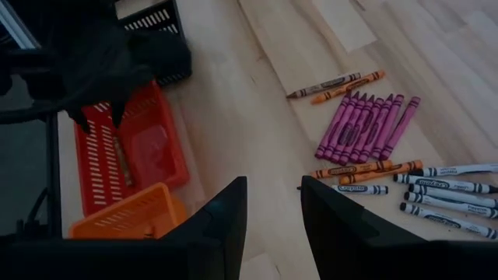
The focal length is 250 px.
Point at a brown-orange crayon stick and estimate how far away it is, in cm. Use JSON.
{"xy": [377, 75], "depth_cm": 30.2}
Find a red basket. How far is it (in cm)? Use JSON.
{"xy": [148, 135], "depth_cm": 34.4}
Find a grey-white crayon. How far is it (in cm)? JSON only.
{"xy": [485, 232], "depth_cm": 22.5}
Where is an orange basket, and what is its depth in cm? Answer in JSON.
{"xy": [141, 218], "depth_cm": 28.8}
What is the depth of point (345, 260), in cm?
6.7
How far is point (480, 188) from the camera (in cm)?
23.6
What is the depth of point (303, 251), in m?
0.26
